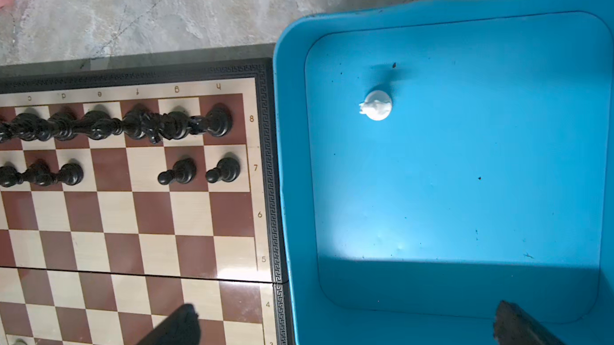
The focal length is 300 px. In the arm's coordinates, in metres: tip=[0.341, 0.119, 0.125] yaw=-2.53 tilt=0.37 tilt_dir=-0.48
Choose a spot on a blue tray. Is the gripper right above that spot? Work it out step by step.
Blue tray: at (518, 189)
Spot straight below the gripper: (372, 204)
Offset right in the image ≈ 0.092 m
Offset up in the image ≈ 0.013 m
Image right, in the arm's axes = (cos(yaw), sin(yaw)) = (cos(-2.53), sin(-2.53)) = (-0.819, -0.574)
Image up, in the arm's axes = (-sin(yaw), cos(yaw)) = (0.574, -0.819)
Move = offset right * image right + offset up * image up = 0.092 * (-0.819, -0.574) + 0.013 * (0.574, -0.819) = (-0.068, -0.063) m
Target = tip + move = (0.341, 0.119) + (-0.068, -0.063) = (0.273, 0.056) m
Distance to move = sqrt((-0.068)^2 + (-0.063)^2) = 0.093 m
Lined up (within 0.02 m)? 0.093 >= 0.02, so no
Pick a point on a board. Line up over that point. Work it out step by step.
Board: at (92, 256)
Spot straight below the gripper: (372, 204)
Offset right in the image ≈ -0.220 m
Offset up in the image ≈ -0.047 m
Image right, in the arm's axes = (cos(yaw), sin(yaw)) = (cos(-2.53), sin(-2.53)) = (-0.819, -0.574)
Image up, in the arm's axes = (-sin(yaw), cos(yaw)) = (0.574, -0.819)
Move = offset right * image right + offset up * image up = -0.220 * (-0.819, -0.574) + (-0.047) * (0.574, -0.819) = (0.153, 0.165) m
Target = tip + move = (0.341, 0.119) + (0.153, 0.165) = (0.494, 0.284) m
Distance to move = sqrt(0.153^2 + 0.165^2) = 0.225 m
Already lined up (within 0.02 m)? 0.225 >= 0.02, so no
